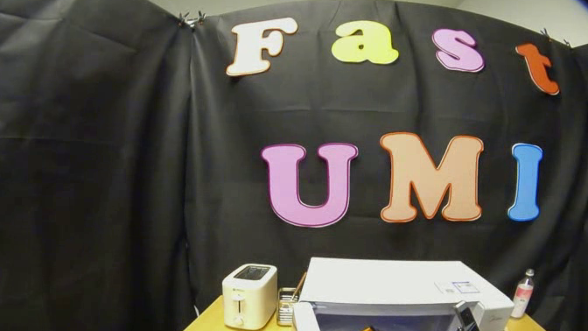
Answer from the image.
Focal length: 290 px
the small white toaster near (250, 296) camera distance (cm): 63.1
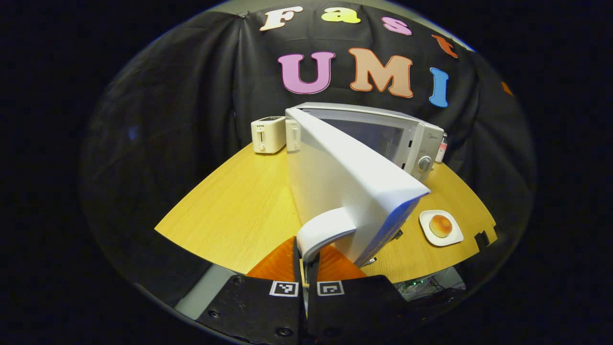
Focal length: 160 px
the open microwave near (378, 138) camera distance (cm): 40.1
